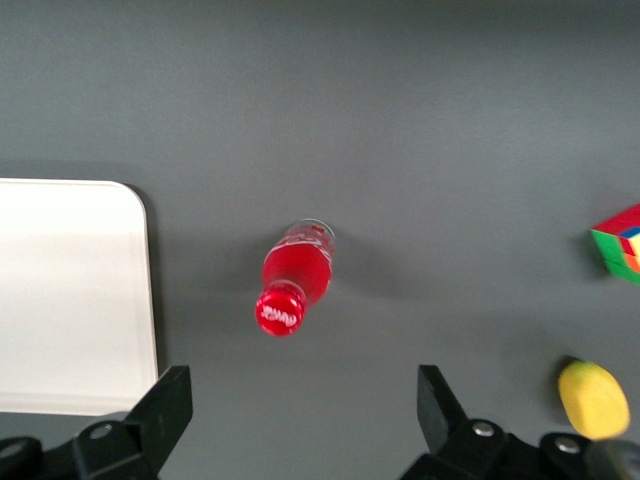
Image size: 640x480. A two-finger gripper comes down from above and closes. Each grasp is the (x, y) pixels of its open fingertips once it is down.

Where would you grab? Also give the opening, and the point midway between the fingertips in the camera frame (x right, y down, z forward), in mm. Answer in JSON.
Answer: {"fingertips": [[251, 271], [326, 295]], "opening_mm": 52, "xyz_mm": [-23, 28, 256]}

